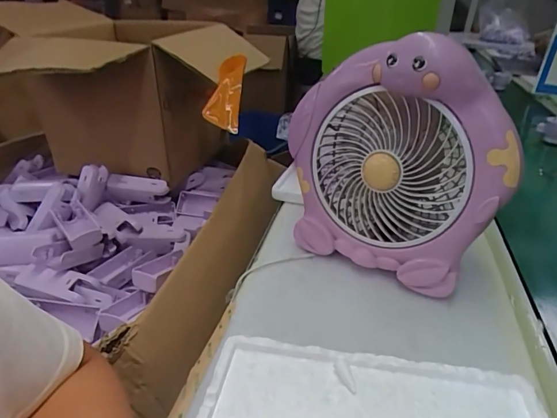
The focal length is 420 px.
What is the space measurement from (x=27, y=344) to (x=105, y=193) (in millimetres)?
505

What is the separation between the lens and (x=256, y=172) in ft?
2.657

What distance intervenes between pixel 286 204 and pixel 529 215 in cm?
100.0

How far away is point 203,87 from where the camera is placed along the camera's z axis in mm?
657

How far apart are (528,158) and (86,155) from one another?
1.075m

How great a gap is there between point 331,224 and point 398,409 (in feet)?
0.781

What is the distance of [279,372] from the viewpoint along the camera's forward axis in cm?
37.7

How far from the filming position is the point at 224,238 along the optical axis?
72.0cm

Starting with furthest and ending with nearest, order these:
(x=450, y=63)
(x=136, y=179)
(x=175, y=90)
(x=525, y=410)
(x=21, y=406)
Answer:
(x=136, y=179)
(x=175, y=90)
(x=450, y=63)
(x=525, y=410)
(x=21, y=406)

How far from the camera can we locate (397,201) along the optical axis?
481mm

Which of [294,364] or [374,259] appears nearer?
[294,364]

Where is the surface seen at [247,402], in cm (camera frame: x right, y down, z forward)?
(-2.6, 16.1, 34.9)

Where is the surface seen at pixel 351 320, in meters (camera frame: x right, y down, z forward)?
(0.086, 0.132, 0.491)

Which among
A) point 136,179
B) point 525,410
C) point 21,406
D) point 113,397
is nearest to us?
point 21,406

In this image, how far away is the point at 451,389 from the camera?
36.2cm

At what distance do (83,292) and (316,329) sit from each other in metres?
0.304

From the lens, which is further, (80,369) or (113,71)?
(113,71)

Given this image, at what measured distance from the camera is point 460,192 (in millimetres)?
451

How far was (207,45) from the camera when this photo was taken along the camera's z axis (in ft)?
2.792

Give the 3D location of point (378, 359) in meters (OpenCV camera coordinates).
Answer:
(0.091, 0.138, 0.382)

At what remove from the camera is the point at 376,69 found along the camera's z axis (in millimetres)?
454

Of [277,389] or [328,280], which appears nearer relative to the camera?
[277,389]

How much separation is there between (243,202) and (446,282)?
1.303ft
